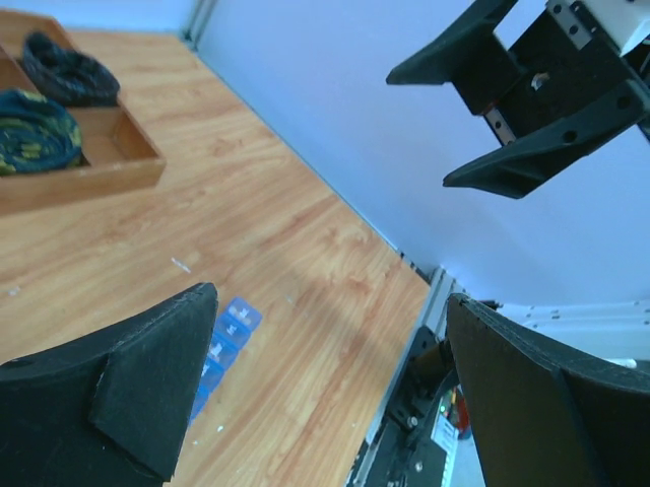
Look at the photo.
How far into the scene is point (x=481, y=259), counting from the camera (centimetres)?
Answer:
~79.5 centimetres
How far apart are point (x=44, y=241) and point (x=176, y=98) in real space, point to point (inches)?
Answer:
~14.1 inches
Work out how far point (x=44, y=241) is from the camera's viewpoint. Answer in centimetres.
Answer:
~37.9 centimetres
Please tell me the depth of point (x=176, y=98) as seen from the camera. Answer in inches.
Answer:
~25.4 inches
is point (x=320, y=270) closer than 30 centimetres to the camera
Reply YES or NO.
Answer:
NO
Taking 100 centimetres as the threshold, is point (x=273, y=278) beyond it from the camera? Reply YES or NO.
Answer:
NO
